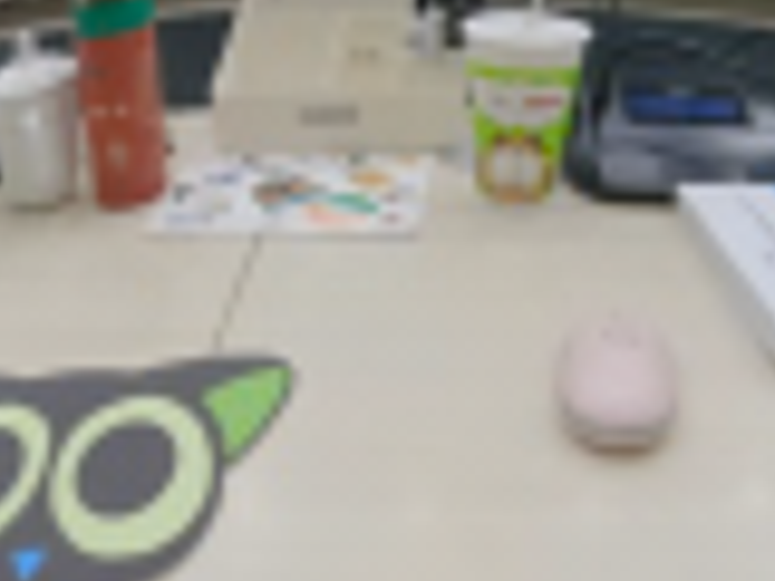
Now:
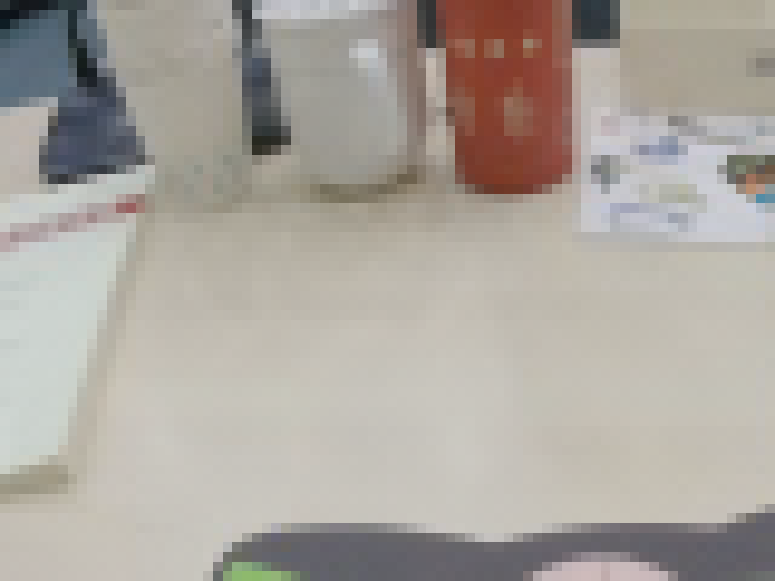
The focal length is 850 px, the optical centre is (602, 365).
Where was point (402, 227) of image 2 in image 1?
[51, 228]
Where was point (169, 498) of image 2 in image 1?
out of view
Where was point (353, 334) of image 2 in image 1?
[4, 286]
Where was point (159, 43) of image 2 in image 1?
out of view
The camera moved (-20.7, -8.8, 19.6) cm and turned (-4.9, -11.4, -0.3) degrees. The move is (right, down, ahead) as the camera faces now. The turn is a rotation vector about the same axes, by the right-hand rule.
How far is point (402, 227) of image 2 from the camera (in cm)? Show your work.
Match in image 1: (51, 228)
Lens distortion: too large to triangulate
Depth: about 41.1 cm
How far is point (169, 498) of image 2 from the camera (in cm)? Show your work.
Match in image 1: out of view, so can't triangulate
Depth: about 28.0 cm
